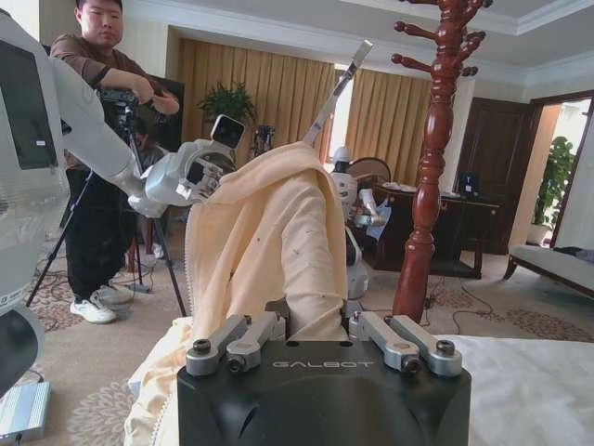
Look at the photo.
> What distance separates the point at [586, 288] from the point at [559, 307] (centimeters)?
36
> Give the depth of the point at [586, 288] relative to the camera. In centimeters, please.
296
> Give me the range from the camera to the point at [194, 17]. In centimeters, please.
410
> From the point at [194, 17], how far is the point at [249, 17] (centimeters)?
62
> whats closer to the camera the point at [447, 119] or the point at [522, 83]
point at [447, 119]
